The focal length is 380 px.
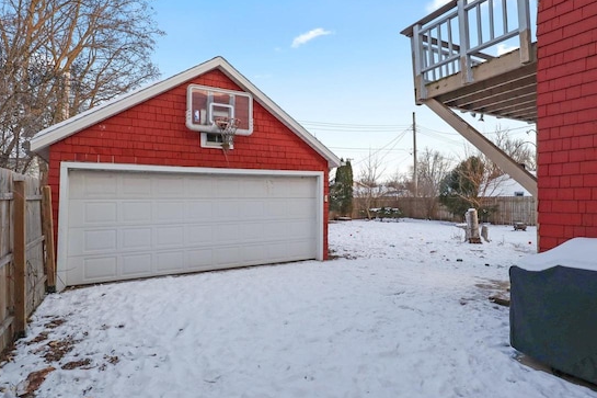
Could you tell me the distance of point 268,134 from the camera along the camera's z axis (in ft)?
26.8

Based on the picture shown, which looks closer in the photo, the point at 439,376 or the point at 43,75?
the point at 439,376

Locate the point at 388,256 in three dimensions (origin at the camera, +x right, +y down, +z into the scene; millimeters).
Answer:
(2251, 1408, 9308)

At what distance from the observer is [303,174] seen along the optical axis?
857cm

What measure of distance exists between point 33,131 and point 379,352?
11969 mm

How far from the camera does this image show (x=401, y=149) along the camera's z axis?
1161 inches

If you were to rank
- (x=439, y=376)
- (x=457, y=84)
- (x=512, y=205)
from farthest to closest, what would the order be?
1. (x=512, y=205)
2. (x=457, y=84)
3. (x=439, y=376)

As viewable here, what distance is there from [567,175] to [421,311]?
230cm

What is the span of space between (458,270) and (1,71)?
12.0m

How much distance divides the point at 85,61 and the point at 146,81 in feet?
6.73

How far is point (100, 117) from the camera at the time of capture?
6528 millimetres

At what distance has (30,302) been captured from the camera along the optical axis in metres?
4.90

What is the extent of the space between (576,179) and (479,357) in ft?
6.79

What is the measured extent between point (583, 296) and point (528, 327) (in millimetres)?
608

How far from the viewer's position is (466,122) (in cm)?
547

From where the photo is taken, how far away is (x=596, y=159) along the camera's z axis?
3.52 m

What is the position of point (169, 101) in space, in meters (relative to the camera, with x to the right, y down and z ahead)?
(-2.43, -1.86, 7.19)

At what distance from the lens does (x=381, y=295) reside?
5.56m

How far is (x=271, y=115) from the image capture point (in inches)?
324

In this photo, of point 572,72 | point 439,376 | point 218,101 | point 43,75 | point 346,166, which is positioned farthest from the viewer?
point 346,166

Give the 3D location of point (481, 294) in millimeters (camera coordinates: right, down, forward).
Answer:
(2756, 1427, 5569)

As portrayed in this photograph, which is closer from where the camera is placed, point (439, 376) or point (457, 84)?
point (439, 376)
